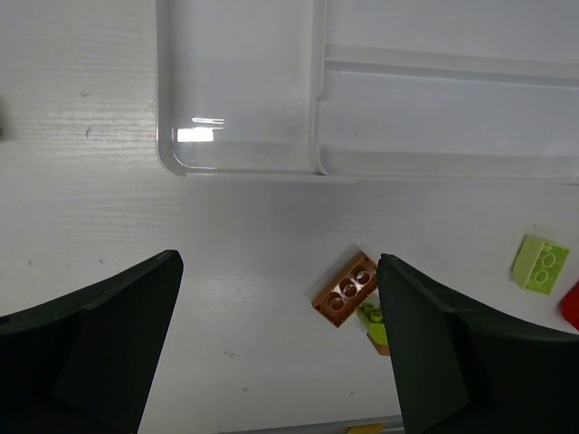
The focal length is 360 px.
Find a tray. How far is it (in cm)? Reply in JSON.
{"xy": [318, 89], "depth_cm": 26.9}
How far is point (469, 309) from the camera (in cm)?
8.5
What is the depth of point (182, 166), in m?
0.270
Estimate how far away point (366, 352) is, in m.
0.333
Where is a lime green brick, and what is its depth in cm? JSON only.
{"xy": [539, 262], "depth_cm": 31.8}
